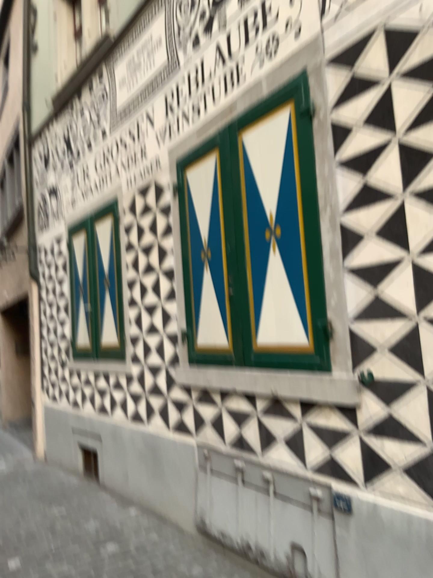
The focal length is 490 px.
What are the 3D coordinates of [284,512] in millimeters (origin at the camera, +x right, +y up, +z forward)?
(386, -1301, 2816)

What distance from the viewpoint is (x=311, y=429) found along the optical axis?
2615 mm

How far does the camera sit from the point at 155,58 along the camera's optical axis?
4.12m

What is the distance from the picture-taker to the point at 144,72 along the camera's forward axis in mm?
4336

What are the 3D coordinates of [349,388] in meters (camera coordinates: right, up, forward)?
(0.64, -0.49, 2.37)

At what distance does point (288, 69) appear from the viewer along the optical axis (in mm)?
2705

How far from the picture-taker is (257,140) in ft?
9.66

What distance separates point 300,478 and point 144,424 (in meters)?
1.96

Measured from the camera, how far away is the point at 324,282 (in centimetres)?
250

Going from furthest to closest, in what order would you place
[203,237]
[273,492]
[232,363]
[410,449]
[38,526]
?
[38,526] > [203,237] > [232,363] > [273,492] > [410,449]

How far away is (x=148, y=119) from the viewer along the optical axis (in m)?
4.22

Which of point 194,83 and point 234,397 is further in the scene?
point 194,83

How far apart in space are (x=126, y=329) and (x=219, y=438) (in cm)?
158

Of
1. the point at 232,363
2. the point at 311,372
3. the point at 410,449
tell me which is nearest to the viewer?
the point at 410,449

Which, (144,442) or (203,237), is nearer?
(203,237)

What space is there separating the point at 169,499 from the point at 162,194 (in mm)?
2493

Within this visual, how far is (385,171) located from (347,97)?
45cm

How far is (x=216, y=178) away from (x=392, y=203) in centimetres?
144

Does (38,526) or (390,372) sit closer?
(390,372)

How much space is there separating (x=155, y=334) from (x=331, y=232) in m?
2.09

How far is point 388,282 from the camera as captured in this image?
2.18 metres

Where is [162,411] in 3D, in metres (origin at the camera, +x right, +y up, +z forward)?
(-0.46, -1.03, 4.05)

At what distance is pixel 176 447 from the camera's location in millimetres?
3873
